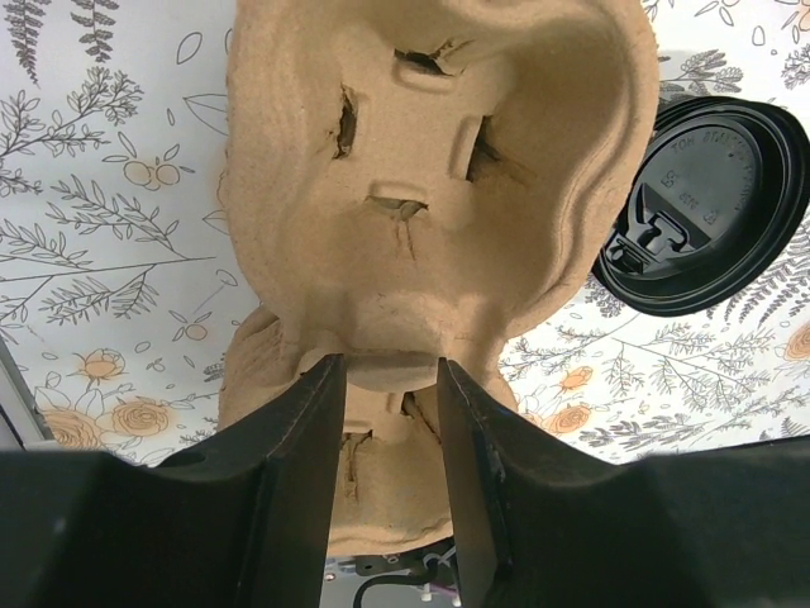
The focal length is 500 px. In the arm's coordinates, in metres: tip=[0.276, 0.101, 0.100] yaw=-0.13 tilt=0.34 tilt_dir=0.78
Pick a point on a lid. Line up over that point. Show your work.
Lid: pixel (715, 208)
Spot straight below the gripper: (390, 368)
Offset right in the image ≈ 0.160 m
Offset up in the image ≈ 0.013 m
Image right, in the arm's axes = (cos(yaw), sin(yaw)) = (cos(-0.13), sin(-0.13)) = (0.992, -0.130)
Image up, in the arm's axes = (-sin(yaw), cos(yaw)) = (0.130, 0.992)
Move = offset right × image right + offset up × image up = 0.160 × (0.992, -0.130) + 0.013 × (0.130, 0.992) = (0.160, -0.008) m
Target = tip + move = (0.276, 0.101) + (0.160, -0.008) = (0.436, 0.093) m
Length of the move = √(0.160² + (-0.008)²) = 0.160 m
Lined up before moving (within 0.02 m)? 0.160 ≥ 0.02, so no
